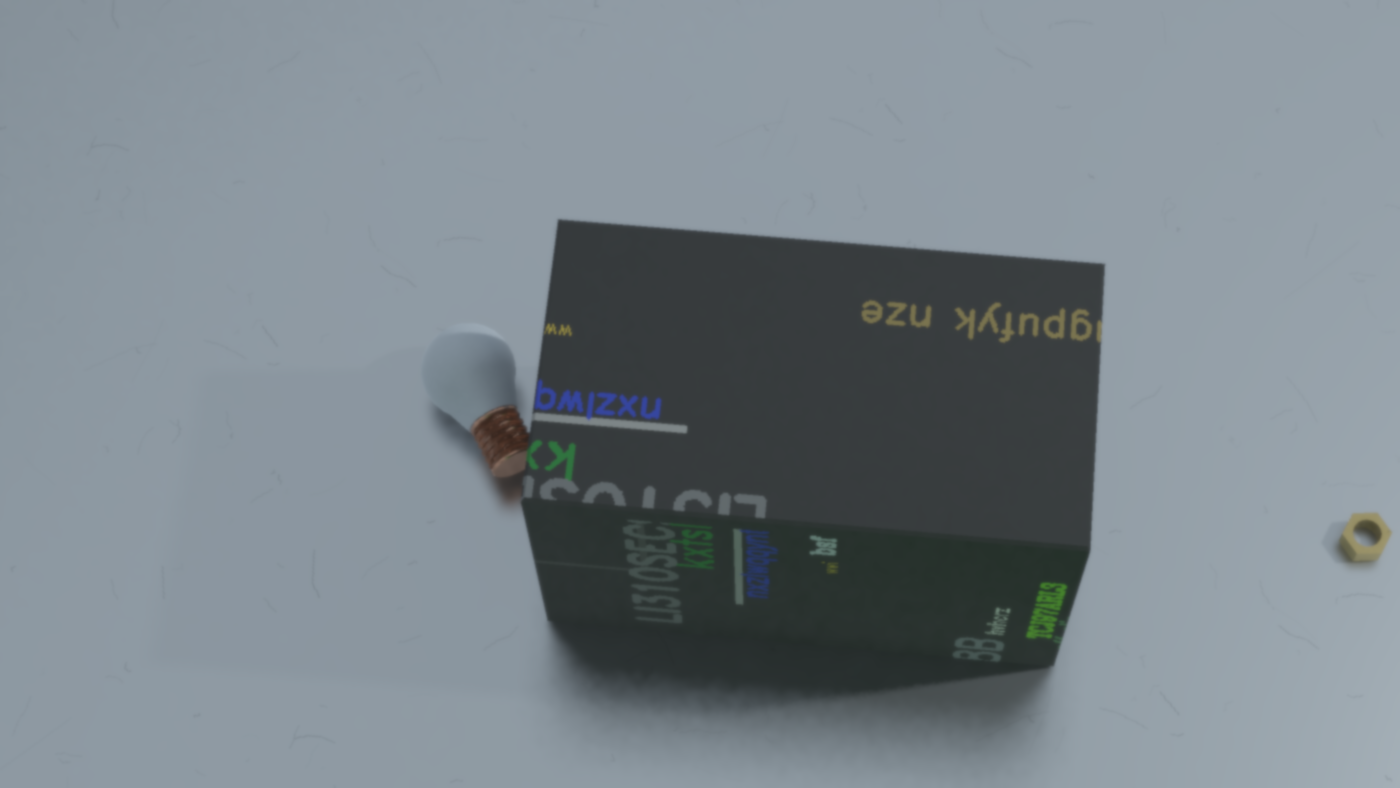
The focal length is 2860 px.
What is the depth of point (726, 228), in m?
0.673
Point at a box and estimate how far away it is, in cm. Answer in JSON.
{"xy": [814, 441], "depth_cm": 56.8}
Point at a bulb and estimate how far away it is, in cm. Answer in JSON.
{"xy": [478, 391], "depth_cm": 63.8}
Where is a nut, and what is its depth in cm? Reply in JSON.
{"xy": [1375, 527], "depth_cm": 63.8}
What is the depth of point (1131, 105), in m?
0.683
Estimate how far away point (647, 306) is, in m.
0.580
